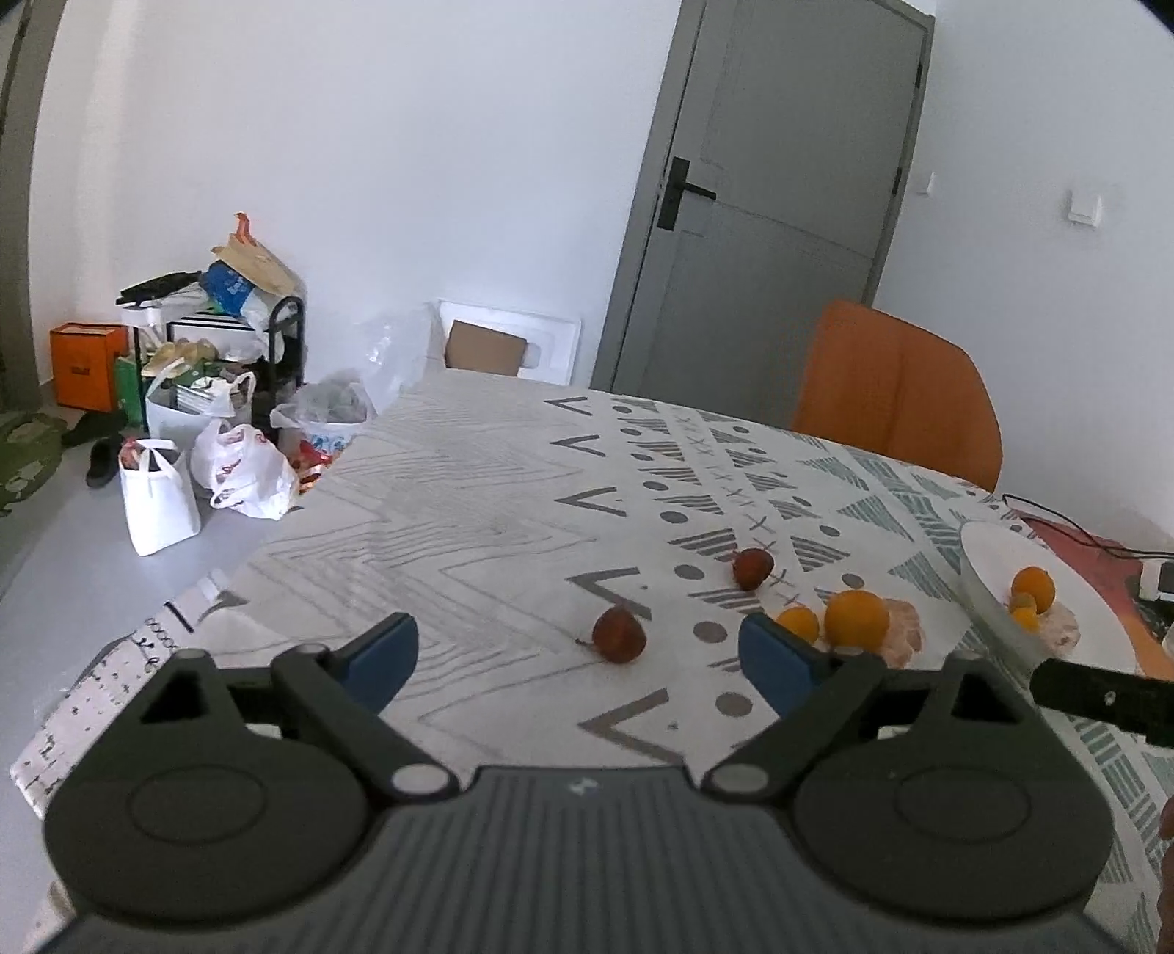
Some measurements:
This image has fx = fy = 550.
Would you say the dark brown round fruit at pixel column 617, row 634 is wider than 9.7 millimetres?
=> yep
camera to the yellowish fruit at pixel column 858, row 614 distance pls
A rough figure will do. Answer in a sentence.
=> The estimated depth of the yellowish fruit at pixel column 858, row 614 from the camera is 264 millimetres.
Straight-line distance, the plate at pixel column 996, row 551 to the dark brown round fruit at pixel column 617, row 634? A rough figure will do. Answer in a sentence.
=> The estimated distance from the dark brown round fruit at pixel column 617, row 634 to the plate at pixel column 996, row 551 is 375 millimetres.
